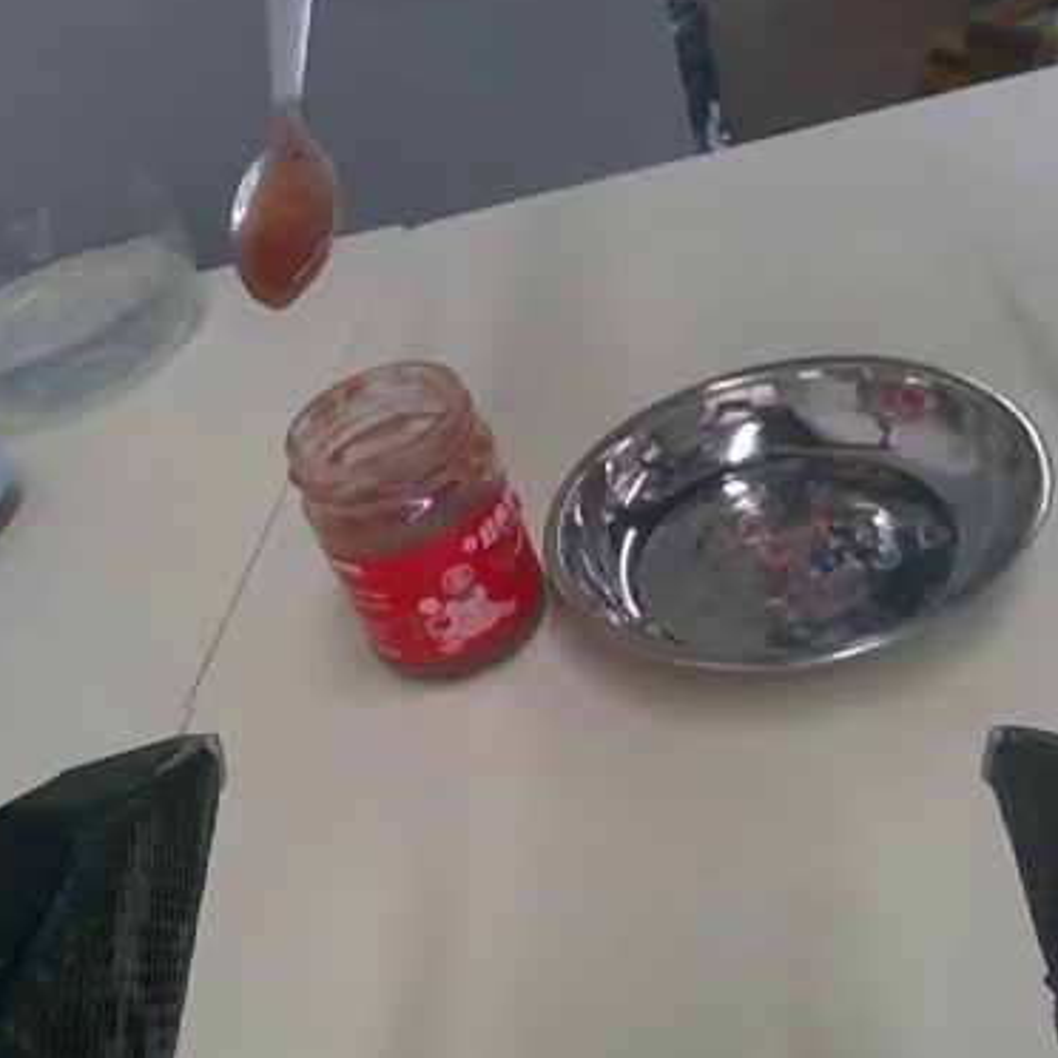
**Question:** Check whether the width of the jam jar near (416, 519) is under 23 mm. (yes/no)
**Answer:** No

